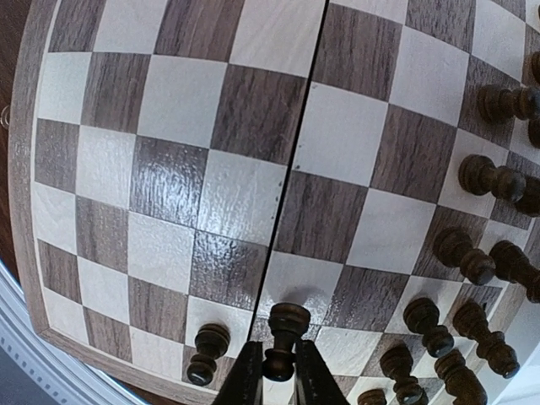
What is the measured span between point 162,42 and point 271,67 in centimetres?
4.2

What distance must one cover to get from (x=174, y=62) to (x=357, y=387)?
17.1cm

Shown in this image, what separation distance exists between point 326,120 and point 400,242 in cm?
5.4

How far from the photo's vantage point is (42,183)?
4.14 inches

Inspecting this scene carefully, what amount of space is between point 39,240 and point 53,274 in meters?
0.02

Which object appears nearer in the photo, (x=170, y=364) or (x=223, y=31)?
(x=223, y=31)

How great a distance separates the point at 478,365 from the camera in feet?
0.40

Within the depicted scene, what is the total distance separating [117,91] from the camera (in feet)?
0.31

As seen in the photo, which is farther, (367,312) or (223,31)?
(367,312)

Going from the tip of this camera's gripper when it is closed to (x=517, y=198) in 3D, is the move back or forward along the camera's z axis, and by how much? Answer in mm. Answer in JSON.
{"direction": "back", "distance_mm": 22}

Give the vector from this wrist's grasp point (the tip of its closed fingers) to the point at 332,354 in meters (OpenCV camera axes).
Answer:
(0.025, 0.017, 0.025)

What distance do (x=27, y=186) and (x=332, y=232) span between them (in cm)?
14.6

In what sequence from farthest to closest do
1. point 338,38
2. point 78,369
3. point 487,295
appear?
point 78,369
point 487,295
point 338,38

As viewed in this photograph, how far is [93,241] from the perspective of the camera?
0.11m

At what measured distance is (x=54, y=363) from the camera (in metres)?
0.17

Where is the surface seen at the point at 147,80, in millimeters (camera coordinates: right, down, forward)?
(-47, -44, 92)

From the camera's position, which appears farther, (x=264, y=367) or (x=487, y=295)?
(x=487, y=295)

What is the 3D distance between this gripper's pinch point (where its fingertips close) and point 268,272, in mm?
31

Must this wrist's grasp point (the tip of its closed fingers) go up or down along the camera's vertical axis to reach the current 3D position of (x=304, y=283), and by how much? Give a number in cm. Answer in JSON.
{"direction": "up", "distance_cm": 2.2}

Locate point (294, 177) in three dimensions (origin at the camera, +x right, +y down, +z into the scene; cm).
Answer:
(0.7, -0.8, 9.8)

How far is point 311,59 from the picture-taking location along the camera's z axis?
88 millimetres

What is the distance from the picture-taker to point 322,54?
0.285ft

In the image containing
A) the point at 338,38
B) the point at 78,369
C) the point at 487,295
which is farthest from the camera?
the point at 78,369

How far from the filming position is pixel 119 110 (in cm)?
9.5

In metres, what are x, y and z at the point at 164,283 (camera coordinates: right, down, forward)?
(-0.046, 0.035, 0.112)

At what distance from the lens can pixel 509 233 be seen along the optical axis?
9.9 cm
